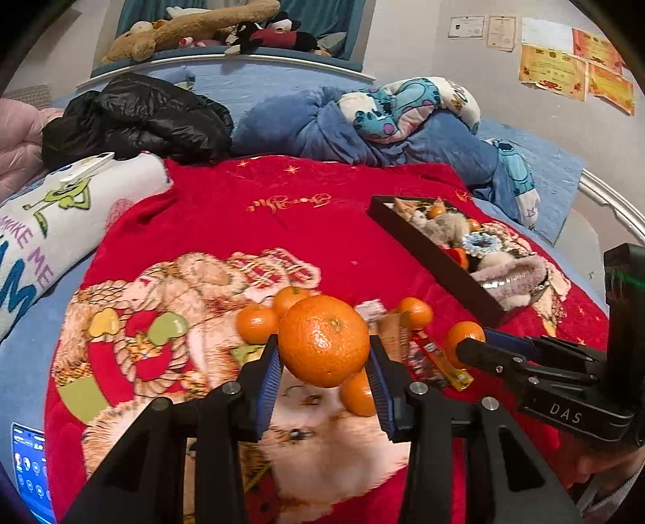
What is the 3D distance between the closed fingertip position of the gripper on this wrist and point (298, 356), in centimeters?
3.5

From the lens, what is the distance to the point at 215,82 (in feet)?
2.682

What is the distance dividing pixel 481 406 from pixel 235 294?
228mm

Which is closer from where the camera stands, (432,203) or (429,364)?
(429,364)

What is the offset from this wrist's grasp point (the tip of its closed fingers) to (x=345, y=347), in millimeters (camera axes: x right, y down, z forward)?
(9, -6, -31)

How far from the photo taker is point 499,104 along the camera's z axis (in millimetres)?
753

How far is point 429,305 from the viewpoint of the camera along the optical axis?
11.05 inches

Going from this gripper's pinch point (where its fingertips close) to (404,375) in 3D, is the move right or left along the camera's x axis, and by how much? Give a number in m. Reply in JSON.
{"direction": "right", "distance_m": 0.032}

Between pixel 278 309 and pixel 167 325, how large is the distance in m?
0.104

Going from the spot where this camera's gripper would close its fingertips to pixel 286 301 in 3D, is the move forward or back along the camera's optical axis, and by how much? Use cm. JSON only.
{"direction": "forward", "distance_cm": 8.9}

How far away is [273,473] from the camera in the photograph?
4.51 inches

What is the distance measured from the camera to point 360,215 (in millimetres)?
452

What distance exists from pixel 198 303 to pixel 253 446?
0.143m

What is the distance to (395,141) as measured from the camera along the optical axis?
72.9 centimetres

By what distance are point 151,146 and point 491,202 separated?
1.099 metres

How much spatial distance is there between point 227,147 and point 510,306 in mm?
754

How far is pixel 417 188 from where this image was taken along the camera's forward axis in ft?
2.011

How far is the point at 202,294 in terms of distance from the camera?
22.7 cm

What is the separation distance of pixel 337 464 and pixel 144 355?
0.547 ft

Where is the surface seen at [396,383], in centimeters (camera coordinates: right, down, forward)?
(2.7, 4.0, 8.3)

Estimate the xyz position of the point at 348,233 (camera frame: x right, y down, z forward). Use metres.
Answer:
(0.039, -0.069, 0.384)

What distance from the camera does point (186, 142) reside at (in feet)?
1.603

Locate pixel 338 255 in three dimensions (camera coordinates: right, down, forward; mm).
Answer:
(19, -29, 326)

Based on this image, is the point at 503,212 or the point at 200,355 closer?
the point at 200,355

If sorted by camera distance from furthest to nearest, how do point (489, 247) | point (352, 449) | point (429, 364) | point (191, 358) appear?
point (489, 247) > point (429, 364) > point (191, 358) > point (352, 449)

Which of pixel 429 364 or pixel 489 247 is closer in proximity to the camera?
pixel 429 364

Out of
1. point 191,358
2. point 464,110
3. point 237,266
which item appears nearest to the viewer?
point 191,358
